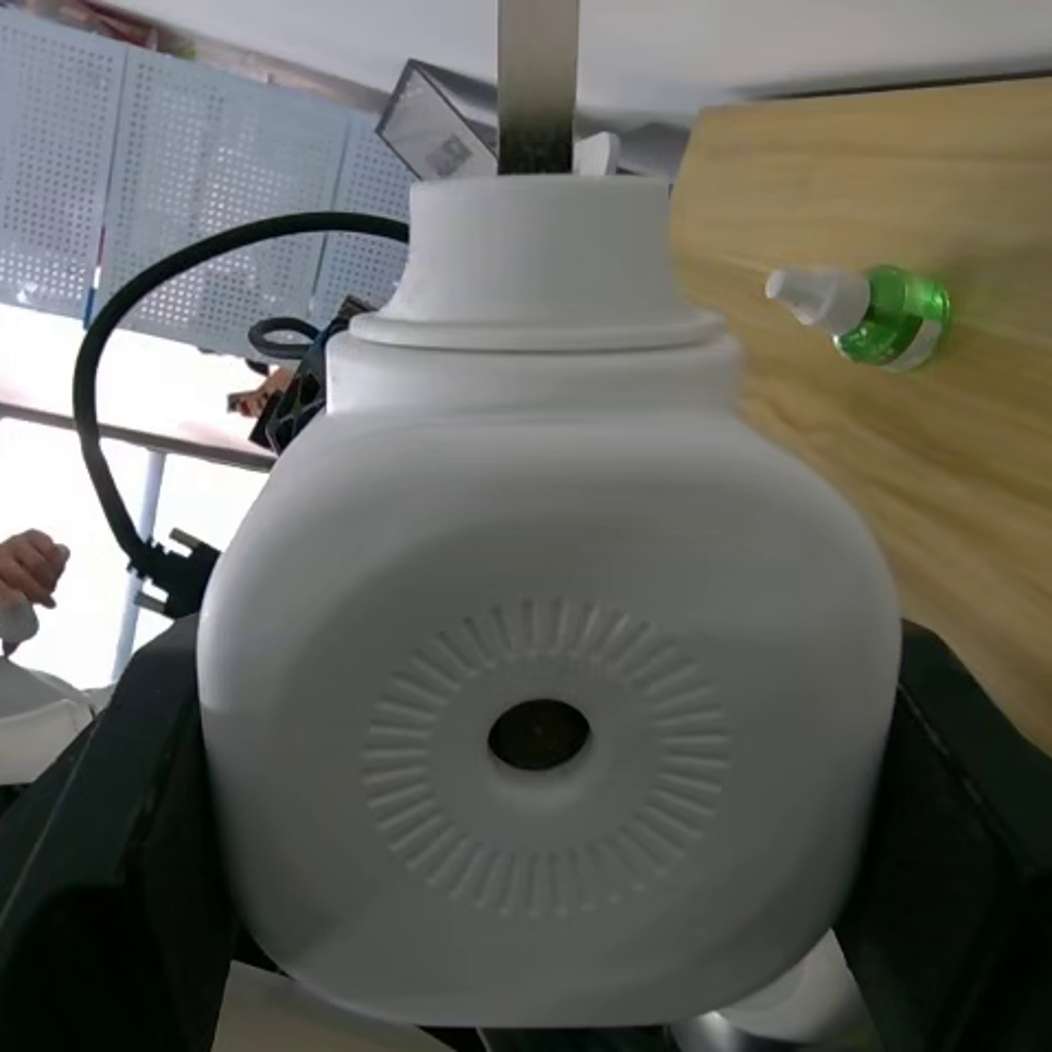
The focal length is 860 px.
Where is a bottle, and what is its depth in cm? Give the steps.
Pixel: (886, 316)
Opposite edges: (845, 355), (865, 272)
Size in the image = sqrt((865 - 845)^2 + (355 - 272)^2) = 85 px
Physical size ≈ 3.9 cm
Depth = focal length * physical size / size in the image = 860 * 3.9 / 85 = 39.5 cm
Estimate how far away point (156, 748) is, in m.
0.07
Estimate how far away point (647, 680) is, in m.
0.07
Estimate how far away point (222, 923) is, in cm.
7.6
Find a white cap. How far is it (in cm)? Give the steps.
Pixel: (822, 296)
Opposite edges: (783, 302), (868, 302)
Size in the image = 868 - 783 = 85 px
Physical size ≈ 3.9 cm
Depth = focal length * physical size / size in the image = 860 * 3.9 / 85 = 39.5 cm
